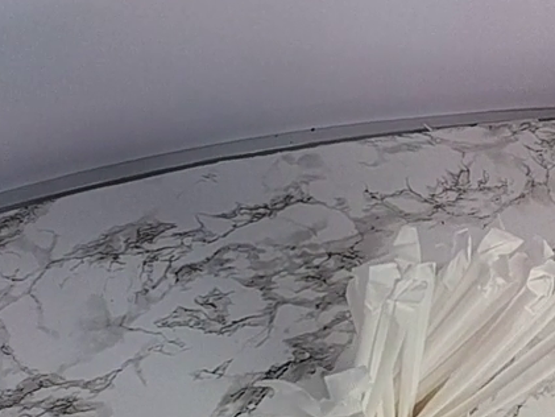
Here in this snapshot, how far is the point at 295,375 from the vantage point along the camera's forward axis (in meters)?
0.359

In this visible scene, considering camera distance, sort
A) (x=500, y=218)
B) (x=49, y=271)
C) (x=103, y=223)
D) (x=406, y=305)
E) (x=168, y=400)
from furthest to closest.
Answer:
(x=500, y=218) → (x=103, y=223) → (x=49, y=271) → (x=168, y=400) → (x=406, y=305)

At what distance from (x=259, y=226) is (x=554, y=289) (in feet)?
0.995

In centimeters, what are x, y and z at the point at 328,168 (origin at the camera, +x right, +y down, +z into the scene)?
(5.6, -4.5, 48.9)

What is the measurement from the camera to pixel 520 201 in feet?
1.625

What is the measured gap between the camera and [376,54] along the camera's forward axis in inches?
18.15

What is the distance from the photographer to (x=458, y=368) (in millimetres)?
218

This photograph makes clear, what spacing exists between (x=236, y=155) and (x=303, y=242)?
131 millimetres

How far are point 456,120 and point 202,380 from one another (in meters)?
0.458

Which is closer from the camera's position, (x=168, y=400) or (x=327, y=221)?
(x=168, y=400)

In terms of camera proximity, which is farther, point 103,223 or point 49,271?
point 103,223

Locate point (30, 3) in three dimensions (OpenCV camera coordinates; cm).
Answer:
(-20.1, -16.5, 29.8)

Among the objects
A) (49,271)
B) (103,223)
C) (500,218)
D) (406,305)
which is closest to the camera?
(406,305)

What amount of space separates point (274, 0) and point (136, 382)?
350 millimetres

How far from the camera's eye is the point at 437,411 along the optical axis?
0.783ft

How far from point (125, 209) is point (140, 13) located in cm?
19.0

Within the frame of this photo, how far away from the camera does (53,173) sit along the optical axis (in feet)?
1.504

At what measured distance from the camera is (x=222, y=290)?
397 mm

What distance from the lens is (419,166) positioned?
50.6 centimetres

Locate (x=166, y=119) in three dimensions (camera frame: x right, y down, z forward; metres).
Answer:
(-0.117, -0.094, 0.456)

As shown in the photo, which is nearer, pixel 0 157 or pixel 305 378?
pixel 305 378

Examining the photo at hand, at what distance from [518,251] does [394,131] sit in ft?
1.236

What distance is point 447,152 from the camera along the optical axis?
1.722 ft
